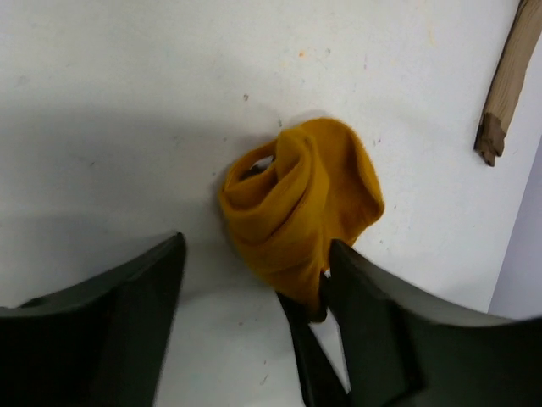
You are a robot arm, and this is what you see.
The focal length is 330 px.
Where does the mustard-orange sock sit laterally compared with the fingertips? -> 17 mm right.
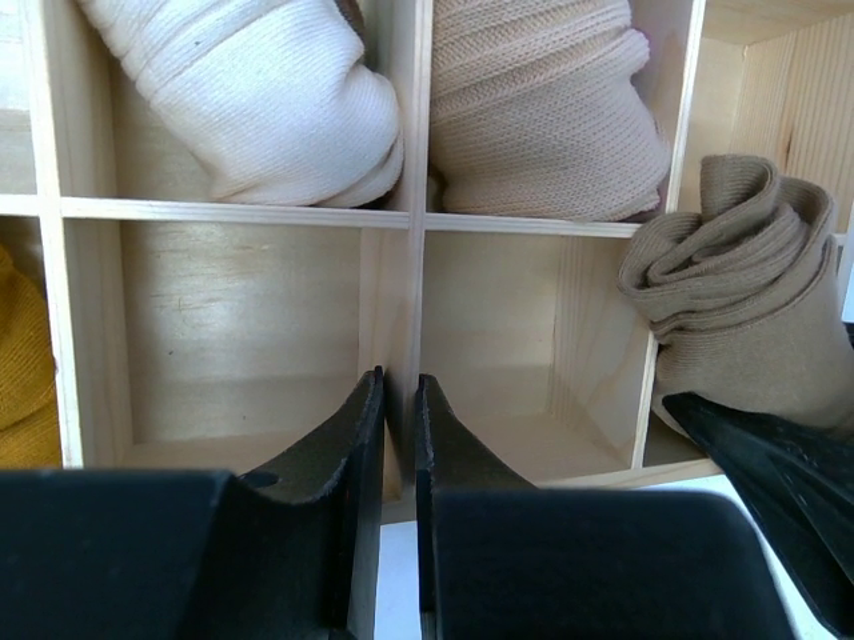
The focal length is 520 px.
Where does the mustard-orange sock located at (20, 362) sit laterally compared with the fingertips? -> 95 mm left.
